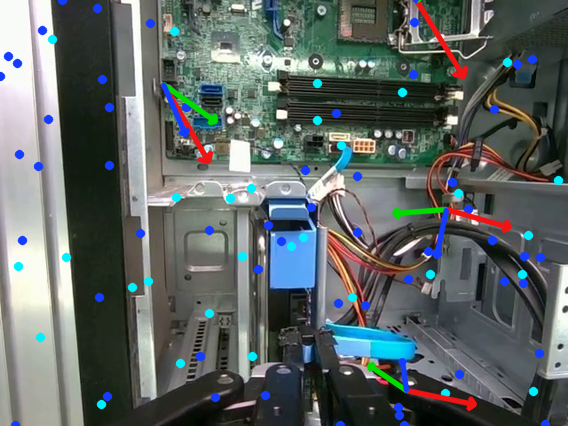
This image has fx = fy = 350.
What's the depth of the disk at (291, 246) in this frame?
I'd say 15.4 centimetres.

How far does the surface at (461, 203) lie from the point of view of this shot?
That's 28.7 centimetres.

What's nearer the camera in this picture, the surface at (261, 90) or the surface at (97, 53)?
It's the surface at (97, 53).

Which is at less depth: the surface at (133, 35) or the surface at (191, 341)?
The surface at (133, 35), by the look of it.

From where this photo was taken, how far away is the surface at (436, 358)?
About 27.0 centimetres.

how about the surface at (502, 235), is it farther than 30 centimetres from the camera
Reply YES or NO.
NO

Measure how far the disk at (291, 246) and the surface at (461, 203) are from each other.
It's about 19.7 centimetres.

